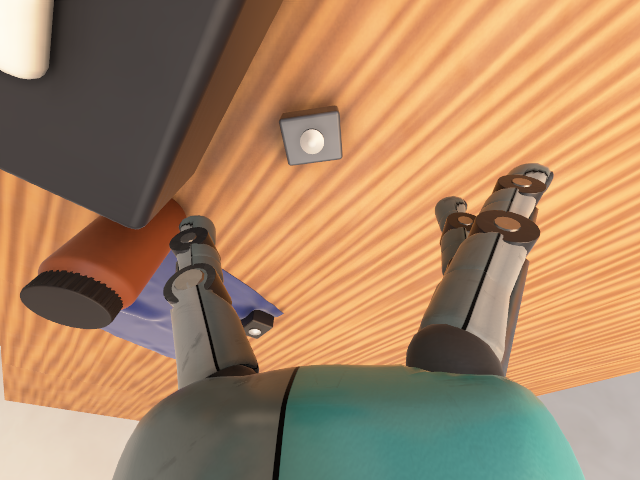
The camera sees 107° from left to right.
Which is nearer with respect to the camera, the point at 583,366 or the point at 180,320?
the point at 180,320

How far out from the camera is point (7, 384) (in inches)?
24.06

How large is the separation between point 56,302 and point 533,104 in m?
0.408

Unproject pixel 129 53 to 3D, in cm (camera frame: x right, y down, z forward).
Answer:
(-8.3, -8.1, 10.3)

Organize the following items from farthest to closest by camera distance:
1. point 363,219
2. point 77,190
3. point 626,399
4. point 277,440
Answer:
1. point 626,399
2. point 363,219
3. point 77,190
4. point 277,440

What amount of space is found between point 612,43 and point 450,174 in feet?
0.443

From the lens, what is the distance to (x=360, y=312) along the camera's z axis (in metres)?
0.409

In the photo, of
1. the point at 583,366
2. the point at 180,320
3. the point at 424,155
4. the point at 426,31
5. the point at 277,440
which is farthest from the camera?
the point at 583,366

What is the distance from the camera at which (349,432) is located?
1.12 inches

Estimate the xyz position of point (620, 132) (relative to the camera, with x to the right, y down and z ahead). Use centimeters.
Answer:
(28.0, -10.0, 22.0)

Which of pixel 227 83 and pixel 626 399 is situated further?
pixel 626 399

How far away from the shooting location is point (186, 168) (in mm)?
185

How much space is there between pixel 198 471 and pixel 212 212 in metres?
0.276

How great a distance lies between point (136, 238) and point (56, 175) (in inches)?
3.05

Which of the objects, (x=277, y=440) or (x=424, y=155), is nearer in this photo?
(x=277, y=440)

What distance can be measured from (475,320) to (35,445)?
151.6 cm

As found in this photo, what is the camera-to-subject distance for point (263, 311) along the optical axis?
0.402 metres

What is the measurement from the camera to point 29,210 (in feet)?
0.889

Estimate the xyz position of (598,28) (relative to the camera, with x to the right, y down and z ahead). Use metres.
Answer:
(0.204, -0.155, 0.173)

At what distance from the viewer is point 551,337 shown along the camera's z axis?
0.469 meters

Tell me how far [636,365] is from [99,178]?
102.8cm

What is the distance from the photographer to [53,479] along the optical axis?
0.837 m

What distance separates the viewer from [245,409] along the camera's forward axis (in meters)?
0.033
